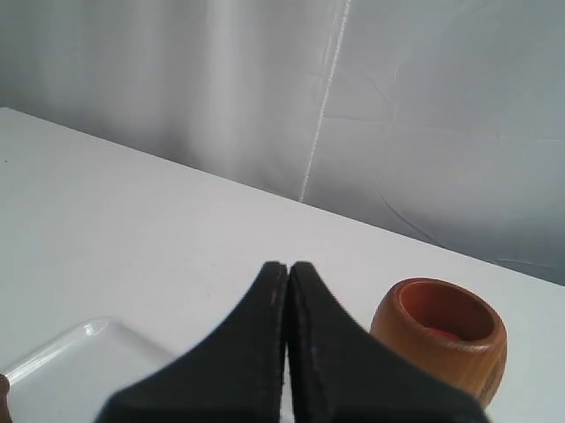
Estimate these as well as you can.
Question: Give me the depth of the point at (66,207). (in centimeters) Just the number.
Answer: 64.9

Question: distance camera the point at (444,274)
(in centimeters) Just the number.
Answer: 60.7

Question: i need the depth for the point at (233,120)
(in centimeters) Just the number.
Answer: 85.5

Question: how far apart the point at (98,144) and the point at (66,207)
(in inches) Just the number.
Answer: 11.7

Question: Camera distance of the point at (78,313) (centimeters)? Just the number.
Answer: 44.7

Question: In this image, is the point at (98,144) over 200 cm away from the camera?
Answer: Nope

